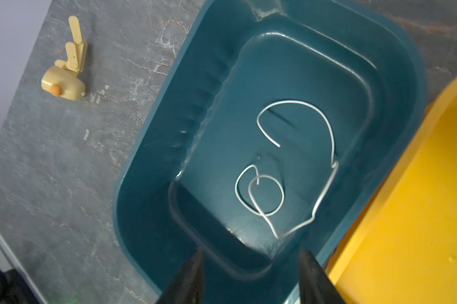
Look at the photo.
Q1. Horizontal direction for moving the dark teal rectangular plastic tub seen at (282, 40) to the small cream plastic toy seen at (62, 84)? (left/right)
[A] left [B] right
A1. A

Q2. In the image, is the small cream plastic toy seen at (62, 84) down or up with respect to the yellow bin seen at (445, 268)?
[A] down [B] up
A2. B

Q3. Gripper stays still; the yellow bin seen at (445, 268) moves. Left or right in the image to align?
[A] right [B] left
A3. B

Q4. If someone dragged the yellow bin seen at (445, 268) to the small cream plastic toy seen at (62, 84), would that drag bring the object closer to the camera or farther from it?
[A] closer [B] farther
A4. B

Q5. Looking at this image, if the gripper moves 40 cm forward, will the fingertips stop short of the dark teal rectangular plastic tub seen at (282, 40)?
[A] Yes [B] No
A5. B

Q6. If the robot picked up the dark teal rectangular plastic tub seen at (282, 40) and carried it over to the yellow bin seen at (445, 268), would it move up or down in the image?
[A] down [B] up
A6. A

